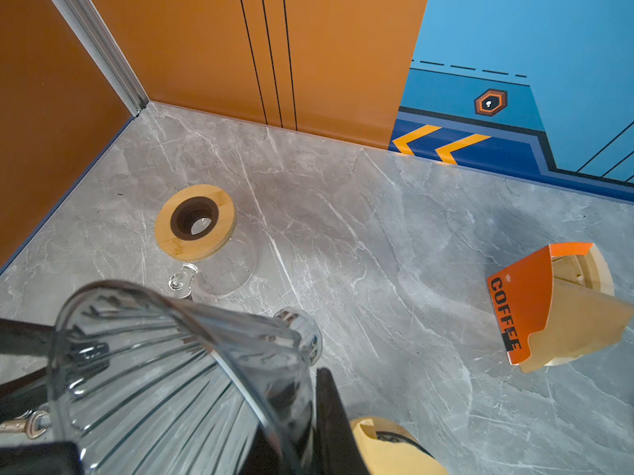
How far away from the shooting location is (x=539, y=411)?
34.1 cm

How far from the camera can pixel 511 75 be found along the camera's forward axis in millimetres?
388

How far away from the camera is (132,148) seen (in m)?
0.555

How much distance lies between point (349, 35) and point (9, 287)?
668mm

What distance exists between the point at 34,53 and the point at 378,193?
0.645m

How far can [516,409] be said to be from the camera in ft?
1.122

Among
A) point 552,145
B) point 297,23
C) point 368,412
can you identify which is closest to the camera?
point 368,412

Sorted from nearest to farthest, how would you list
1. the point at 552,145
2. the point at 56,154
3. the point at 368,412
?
the point at 368,412 < the point at 552,145 < the point at 56,154

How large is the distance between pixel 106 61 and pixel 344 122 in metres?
0.527

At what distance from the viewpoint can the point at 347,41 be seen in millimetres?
414

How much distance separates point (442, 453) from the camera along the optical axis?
0.324m

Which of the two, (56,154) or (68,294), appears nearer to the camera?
(68,294)

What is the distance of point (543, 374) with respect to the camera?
35.8cm

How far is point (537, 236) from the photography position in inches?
17.48

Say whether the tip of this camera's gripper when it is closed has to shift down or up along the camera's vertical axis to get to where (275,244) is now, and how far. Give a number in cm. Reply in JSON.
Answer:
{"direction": "up", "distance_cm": 3.7}

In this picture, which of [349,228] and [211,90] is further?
[211,90]

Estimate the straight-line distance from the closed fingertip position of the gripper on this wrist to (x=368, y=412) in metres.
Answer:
0.301

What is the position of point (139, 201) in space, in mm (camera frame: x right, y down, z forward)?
(-336, -65, 493)

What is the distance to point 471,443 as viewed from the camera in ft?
1.076

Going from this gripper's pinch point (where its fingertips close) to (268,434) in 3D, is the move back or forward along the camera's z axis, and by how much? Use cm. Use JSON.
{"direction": "back", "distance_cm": 2.9}

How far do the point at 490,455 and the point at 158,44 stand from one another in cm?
81.5

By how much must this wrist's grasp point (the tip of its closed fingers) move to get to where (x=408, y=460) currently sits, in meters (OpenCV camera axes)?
(0.062, 0.084, 0.079)

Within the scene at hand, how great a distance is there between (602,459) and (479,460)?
13.6 cm

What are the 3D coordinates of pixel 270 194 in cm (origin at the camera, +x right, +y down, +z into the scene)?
(-8.7, -7.5, 49.2)

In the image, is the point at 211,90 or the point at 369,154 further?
the point at 211,90

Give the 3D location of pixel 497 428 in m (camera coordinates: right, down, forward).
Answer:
(0.217, 0.214, 0.334)

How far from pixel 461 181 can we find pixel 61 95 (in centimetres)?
77.3
